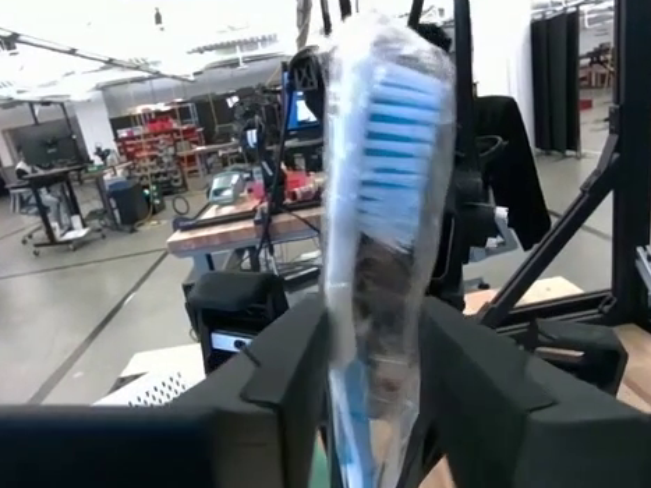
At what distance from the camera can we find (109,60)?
4.936m

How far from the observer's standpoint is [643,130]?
1.753 feet

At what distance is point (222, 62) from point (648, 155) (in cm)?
519.5

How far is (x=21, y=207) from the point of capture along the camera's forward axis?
5.357 m

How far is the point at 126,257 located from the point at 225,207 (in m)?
3.519

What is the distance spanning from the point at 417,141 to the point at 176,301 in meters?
3.731

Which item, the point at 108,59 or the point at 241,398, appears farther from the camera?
the point at 108,59

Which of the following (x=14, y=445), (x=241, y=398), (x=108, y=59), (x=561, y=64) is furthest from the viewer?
(x=108, y=59)

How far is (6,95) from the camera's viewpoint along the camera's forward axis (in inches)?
193.45

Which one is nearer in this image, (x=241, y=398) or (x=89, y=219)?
(x=241, y=398)

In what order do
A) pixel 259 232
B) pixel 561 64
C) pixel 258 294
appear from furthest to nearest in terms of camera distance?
1. pixel 561 64
2. pixel 259 232
3. pixel 258 294

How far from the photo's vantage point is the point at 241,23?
4.993m

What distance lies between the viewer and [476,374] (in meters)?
0.073

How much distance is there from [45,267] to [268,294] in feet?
19.144

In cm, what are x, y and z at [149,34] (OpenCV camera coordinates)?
(-190.8, -228.1, 490.9)

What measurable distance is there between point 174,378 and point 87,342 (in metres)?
3.019

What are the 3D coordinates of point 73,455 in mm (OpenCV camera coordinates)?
(-19, 16, 35)

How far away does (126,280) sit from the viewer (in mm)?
4273

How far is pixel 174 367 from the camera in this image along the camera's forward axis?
581 millimetres

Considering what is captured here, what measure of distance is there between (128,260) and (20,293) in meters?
1.051

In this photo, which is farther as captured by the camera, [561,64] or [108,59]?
[108,59]

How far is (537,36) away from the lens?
4136mm

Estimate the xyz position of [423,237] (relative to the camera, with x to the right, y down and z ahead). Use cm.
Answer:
(2.1, -0.1, 9.9)
